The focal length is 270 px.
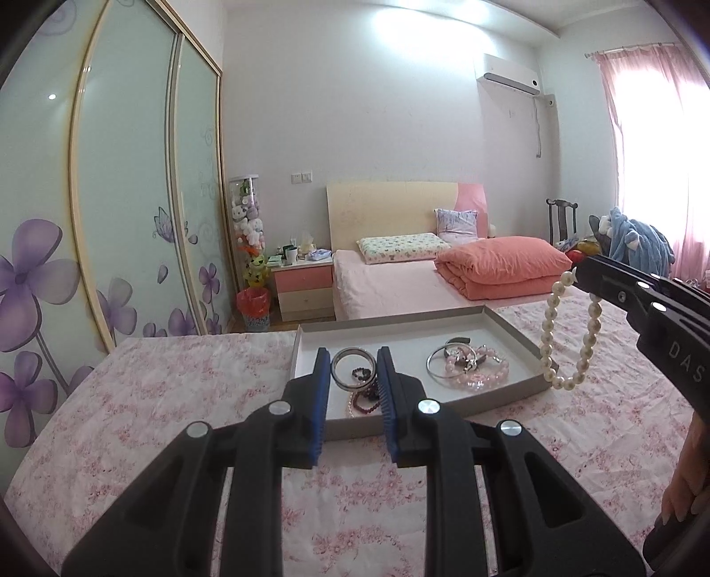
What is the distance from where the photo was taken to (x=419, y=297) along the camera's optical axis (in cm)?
135.4

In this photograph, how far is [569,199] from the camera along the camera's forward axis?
87.20 inches

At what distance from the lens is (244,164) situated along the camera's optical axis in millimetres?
2003

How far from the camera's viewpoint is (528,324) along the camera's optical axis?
16.72 inches

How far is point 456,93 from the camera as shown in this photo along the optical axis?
1999 mm

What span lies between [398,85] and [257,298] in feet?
7.25

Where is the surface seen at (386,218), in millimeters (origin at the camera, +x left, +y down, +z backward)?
(-273, -601, -2248)

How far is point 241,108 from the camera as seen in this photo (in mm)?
1826

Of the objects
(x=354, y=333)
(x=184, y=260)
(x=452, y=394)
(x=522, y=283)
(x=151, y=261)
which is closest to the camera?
(x=452, y=394)

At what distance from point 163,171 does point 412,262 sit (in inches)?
66.19

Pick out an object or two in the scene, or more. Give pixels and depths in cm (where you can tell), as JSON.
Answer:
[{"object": "pink nightstand", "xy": [304, 284], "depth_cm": 203.9}, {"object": "folded orange quilt", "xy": [502, 264], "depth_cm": 119.9}, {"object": "sliding wardrobe", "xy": [111, 200]}, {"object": "dark red bead bracelet", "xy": [365, 402]}, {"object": "pink flowered sheet", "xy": [178, 400], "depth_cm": 29.3}, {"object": "grey tray", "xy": [491, 400], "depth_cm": 25.2}]

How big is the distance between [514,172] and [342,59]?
205.3 cm

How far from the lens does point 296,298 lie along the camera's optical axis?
2.07 meters

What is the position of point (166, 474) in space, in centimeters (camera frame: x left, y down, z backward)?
(4.9, 4.8, -4.6)

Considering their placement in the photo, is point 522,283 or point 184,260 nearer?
point 522,283

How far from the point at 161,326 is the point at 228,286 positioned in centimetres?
102.6

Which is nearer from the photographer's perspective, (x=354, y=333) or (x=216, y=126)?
(x=354, y=333)

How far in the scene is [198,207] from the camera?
156.6cm
